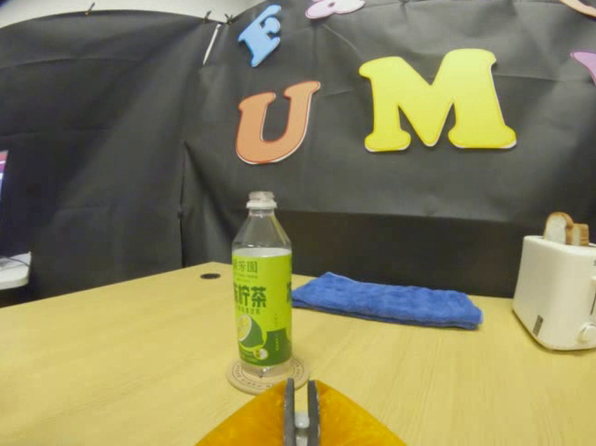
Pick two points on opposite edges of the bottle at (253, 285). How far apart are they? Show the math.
True size ≈ 5.3 cm
Opposite edges: (234, 285), (290, 285)
Apparent size = 290 - 234 = 56 px
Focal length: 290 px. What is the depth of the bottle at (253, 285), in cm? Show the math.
Distance = focal length * true size / apparent size = 290 * 5.3 / 56 = 27.4 cm
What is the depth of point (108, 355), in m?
0.303
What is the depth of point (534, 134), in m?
0.410
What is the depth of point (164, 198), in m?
0.962
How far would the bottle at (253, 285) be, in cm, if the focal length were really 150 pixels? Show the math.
Distance = focal length * true size / apparent size = 150 * 5.3 / 56 = 14.2 cm
